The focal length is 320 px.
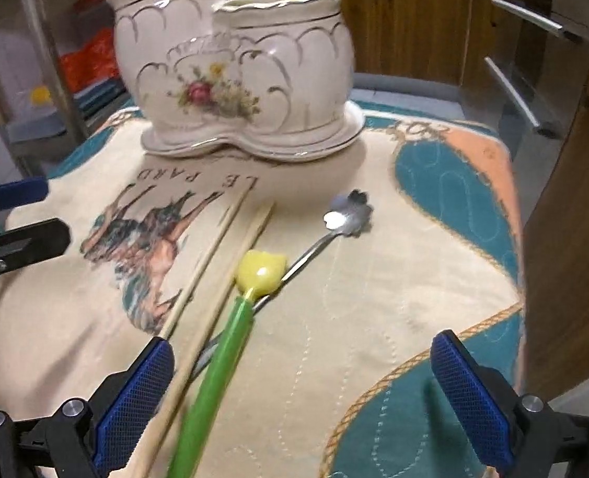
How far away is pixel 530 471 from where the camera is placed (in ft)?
0.128

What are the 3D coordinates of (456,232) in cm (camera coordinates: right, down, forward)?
(9.4, -0.4, 17.1)

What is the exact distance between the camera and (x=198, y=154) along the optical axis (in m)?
0.248

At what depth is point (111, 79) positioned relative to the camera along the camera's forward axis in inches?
20.68

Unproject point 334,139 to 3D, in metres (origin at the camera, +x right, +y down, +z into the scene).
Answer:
(0.026, -0.066, 0.206)

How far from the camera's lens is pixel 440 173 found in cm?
20.8

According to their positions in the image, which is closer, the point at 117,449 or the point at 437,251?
the point at 117,449

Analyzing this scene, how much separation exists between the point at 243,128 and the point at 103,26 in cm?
82.0

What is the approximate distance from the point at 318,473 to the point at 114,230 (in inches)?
7.70

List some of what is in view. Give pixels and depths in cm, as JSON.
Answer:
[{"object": "white ceramic two-pot utensil holder", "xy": [230, 71], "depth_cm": 17.1}, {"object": "flower-bowl metal spoon", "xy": [345, 220], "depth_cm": 18.1}]

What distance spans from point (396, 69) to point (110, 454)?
1.665 m

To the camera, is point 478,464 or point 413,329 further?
point 413,329

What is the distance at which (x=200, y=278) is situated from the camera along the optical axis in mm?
169

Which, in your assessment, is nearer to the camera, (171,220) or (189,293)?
(189,293)

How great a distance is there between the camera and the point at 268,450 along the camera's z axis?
107mm

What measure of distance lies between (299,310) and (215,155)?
156 mm

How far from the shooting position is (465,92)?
3.987ft

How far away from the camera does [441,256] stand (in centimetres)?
16.1
